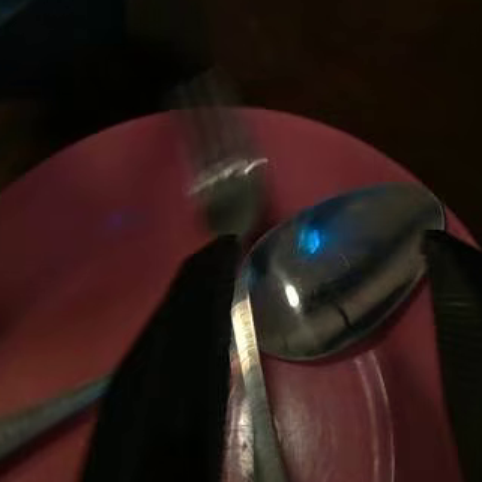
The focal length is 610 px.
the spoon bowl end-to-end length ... 6 cm
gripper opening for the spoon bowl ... 4 cm
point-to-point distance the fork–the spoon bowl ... 4 cm
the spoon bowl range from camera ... 16 cm
